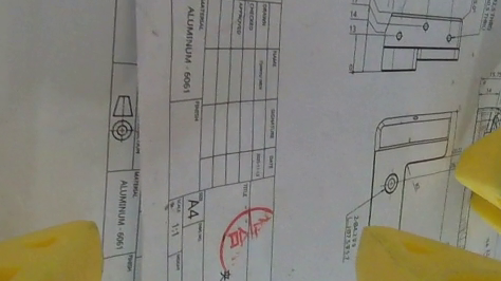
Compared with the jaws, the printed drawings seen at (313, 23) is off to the right.
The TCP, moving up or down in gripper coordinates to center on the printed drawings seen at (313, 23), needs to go 0.033 meters up.
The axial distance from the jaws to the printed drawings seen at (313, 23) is 0.063 meters.
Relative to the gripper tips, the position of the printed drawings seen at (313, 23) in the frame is higher.
